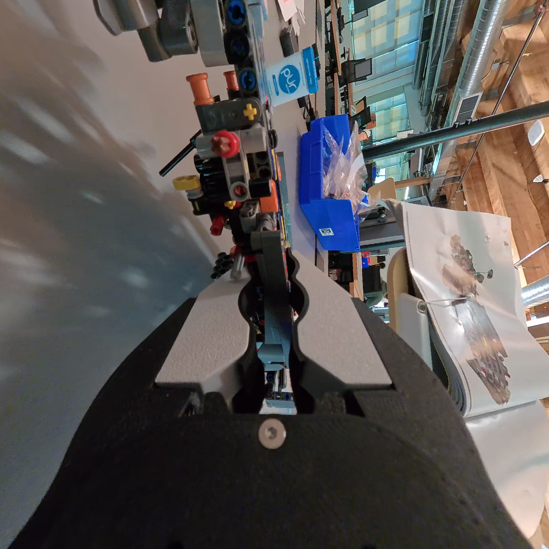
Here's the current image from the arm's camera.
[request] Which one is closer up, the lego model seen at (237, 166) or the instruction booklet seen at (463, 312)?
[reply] the lego model
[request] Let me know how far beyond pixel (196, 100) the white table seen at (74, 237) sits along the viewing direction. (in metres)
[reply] roughly 0.03 m
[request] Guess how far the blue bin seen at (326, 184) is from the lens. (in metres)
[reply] roughly 0.50 m
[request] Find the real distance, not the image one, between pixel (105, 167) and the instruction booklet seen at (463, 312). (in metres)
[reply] roughly 0.35 m
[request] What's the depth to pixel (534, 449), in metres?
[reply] roughly 0.26 m
